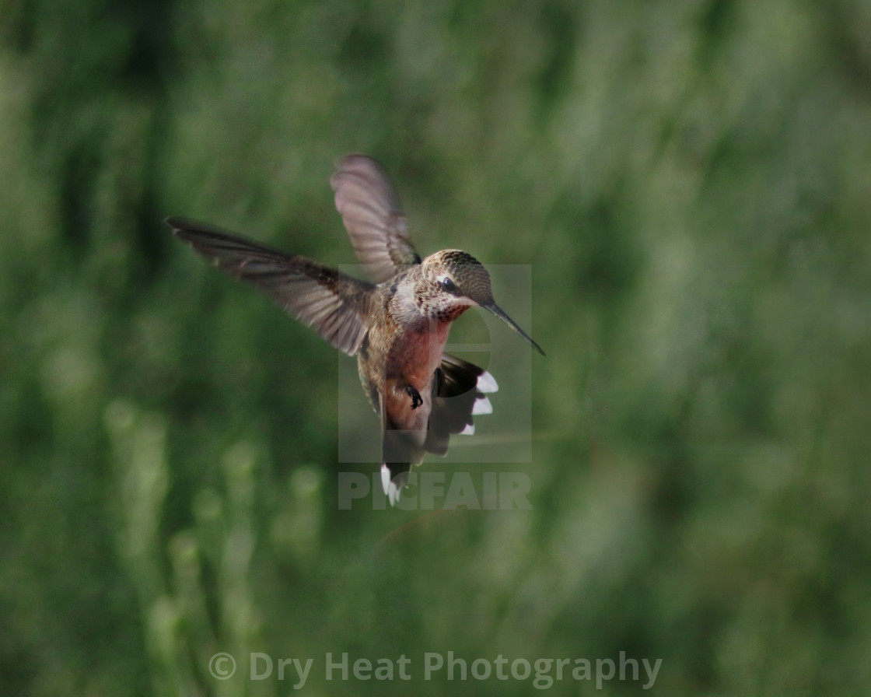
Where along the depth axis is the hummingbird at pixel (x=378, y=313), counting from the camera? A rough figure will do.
28cm
